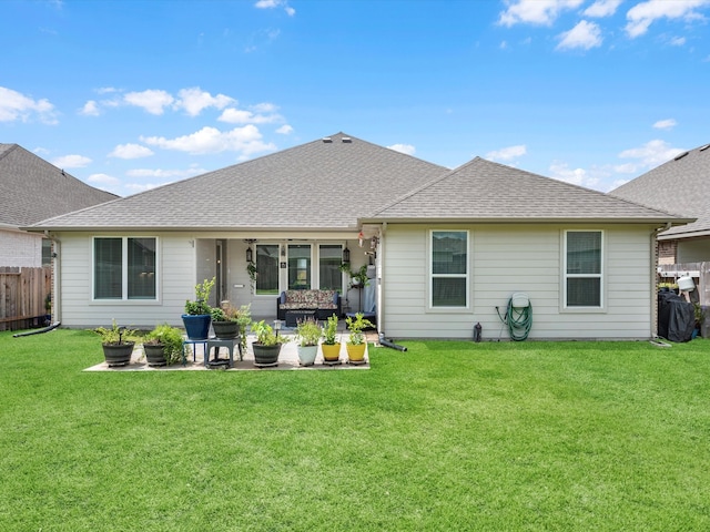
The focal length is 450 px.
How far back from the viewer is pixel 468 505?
111 inches

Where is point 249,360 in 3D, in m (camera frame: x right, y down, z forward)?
(-1.72, 1.54, 7.28)

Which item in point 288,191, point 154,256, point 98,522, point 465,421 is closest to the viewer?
point 98,522

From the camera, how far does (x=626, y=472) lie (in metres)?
3.28

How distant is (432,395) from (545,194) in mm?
5635

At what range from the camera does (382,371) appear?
6.30 m

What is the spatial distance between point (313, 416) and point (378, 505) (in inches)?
68.9

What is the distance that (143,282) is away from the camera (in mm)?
10219

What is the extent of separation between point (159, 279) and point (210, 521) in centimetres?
841

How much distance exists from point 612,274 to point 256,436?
7576 millimetres

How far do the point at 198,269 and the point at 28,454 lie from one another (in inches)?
275

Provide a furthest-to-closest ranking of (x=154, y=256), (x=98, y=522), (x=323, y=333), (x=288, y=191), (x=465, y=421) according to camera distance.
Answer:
(x=288, y=191) > (x=154, y=256) > (x=323, y=333) > (x=465, y=421) > (x=98, y=522)

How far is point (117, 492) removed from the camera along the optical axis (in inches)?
117

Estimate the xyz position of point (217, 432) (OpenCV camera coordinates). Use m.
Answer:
(-1.23, 1.50, 4.02)

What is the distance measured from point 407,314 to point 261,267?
5.40m

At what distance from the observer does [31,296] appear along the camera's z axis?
1116 centimetres

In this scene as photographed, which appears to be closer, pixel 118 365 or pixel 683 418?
pixel 683 418

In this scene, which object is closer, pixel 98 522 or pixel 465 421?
pixel 98 522

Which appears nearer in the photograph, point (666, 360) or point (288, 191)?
point (666, 360)

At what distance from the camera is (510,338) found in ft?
28.4

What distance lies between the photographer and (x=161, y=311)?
33.3ft

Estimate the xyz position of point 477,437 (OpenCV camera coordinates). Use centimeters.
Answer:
(108, 151, 394)

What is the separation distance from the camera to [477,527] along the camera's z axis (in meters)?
2.59
